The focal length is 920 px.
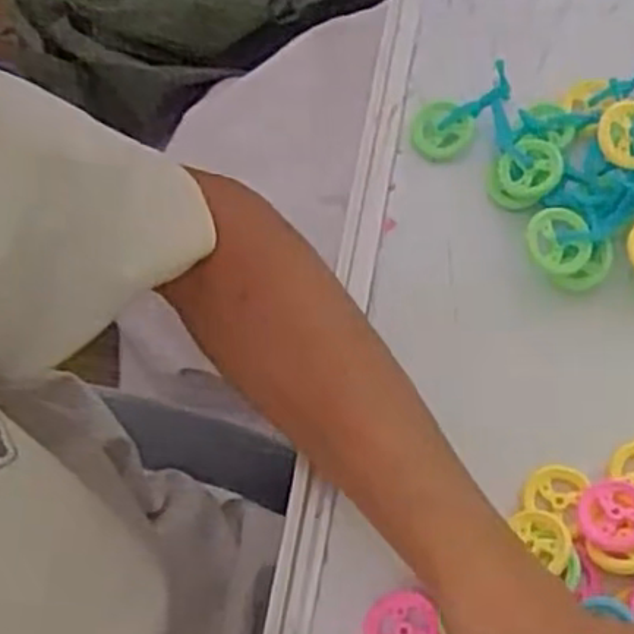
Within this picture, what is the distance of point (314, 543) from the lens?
373 millimetres

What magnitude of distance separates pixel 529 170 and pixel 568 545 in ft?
0.55

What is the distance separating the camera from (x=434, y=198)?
43.4 centimetres

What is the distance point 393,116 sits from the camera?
45.6 cm

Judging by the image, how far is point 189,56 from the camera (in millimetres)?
931

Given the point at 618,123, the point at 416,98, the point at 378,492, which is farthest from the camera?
the point at 416,98

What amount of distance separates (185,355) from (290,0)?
1.321ft

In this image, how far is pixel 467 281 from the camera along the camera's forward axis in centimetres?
41.9

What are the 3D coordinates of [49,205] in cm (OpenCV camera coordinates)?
(-8.8, -3.7, 31.9)

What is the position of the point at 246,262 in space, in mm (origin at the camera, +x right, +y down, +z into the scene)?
(-27, -22, 369)

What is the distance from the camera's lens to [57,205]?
32.0cm

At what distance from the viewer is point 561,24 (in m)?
0.47

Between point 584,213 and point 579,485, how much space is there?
11.7cm

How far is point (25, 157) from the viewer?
0.31 m

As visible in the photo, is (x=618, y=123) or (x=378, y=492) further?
(x=618, y=123)

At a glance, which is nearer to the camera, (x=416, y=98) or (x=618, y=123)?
(x=618, y=123)

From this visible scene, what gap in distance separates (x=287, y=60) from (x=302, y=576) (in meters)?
0.56

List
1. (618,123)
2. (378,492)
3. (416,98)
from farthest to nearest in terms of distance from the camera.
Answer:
(416,98) > (618,123) > (378,492)

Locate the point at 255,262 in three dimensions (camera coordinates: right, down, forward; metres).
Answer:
(-0.024, -0.022, 0.369)

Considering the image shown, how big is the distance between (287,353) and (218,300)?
4.2cm

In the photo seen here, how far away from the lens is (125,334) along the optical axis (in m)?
0.82

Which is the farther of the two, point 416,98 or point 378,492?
point 416,98
